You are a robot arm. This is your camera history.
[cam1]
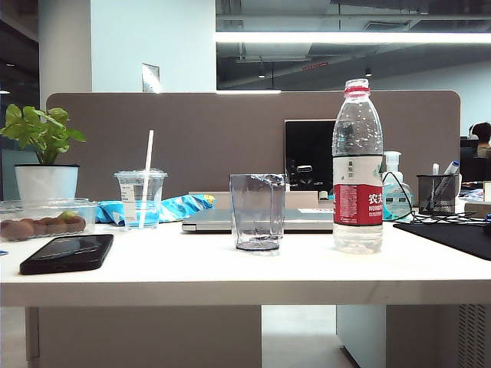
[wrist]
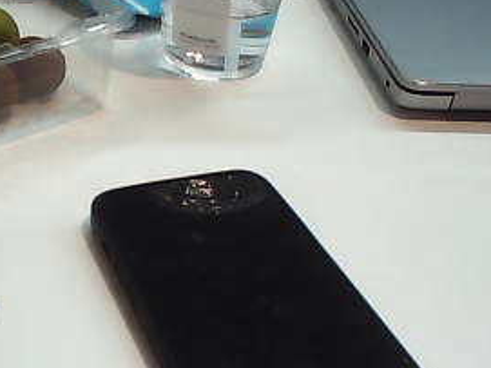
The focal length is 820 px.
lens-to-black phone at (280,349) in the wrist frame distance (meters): 0.281
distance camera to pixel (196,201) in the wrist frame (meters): 0.343
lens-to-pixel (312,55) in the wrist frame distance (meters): 0.497
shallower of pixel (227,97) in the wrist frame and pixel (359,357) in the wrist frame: pixel (359,357) in the wrist frame
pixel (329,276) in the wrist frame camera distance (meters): 0.316
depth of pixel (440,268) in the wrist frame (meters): 0.345
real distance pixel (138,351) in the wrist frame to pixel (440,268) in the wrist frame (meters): 0.133
